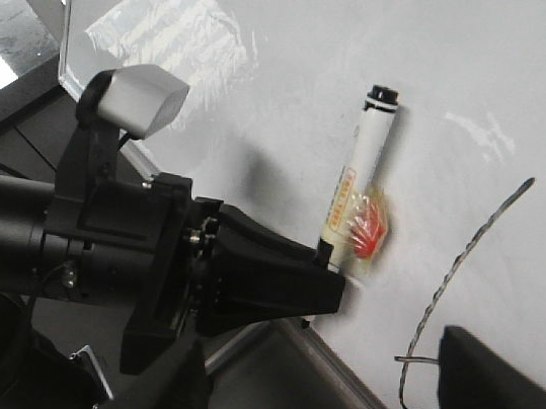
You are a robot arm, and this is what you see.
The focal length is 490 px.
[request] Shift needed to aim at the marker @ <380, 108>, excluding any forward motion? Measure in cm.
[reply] right 3.0 cm and up 4.2 cm
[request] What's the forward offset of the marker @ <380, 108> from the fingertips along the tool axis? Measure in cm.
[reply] 15.1 cm
